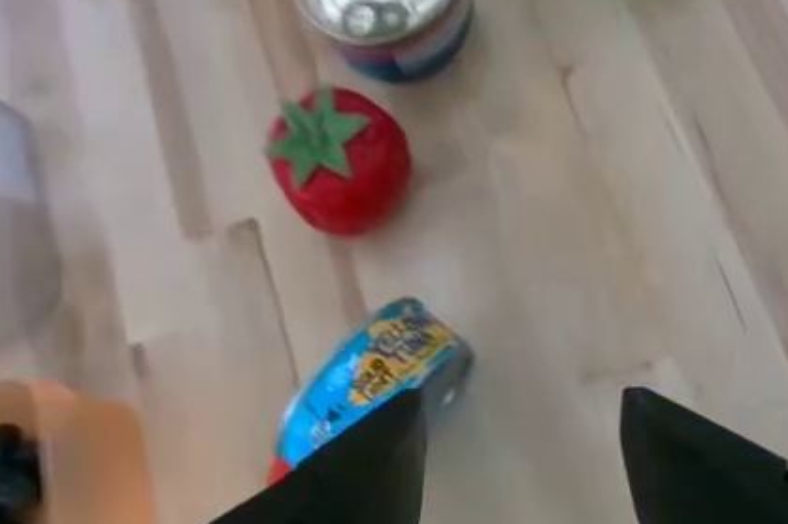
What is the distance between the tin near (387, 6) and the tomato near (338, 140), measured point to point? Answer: 8.0 cm
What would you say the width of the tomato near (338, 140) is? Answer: 5.8 cm
